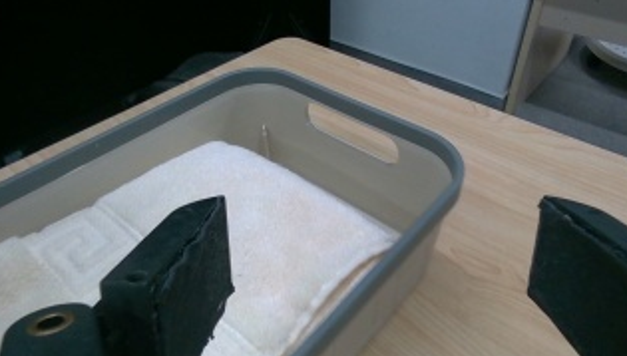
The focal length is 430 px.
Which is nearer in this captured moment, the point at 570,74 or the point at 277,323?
the point at 277,323

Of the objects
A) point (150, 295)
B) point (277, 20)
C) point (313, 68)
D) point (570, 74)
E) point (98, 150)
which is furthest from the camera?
point (570, 74)

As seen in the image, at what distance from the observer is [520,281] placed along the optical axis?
27.3 cm

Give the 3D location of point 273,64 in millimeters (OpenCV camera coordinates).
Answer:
(-46, -135, 525)

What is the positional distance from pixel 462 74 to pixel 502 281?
4.080 feet

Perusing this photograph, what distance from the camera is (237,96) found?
0.330 meters

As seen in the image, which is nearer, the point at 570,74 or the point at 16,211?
the point at 16,211

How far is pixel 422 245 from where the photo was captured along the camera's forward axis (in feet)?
0.743

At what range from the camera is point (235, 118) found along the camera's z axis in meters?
0.337

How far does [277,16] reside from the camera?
1.285 meters

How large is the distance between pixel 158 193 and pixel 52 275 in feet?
0.229

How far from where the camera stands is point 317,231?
9.59 inches

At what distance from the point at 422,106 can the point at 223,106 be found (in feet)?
0.698

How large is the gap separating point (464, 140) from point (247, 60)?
282mm

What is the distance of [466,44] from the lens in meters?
1.327

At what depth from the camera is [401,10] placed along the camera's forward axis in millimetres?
1376

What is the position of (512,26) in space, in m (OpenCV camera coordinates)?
(0.579, -0.439, 1.230)

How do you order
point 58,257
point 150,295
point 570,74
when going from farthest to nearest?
point 570,74 > point 58,257 > point 150,295

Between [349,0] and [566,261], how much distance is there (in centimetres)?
149.2

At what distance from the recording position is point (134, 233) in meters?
0.243

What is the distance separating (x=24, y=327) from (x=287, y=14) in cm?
134.4

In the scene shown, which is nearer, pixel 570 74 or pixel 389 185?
pixel 389 185

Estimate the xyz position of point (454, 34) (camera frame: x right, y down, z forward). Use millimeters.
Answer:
(441, -445, 1330)
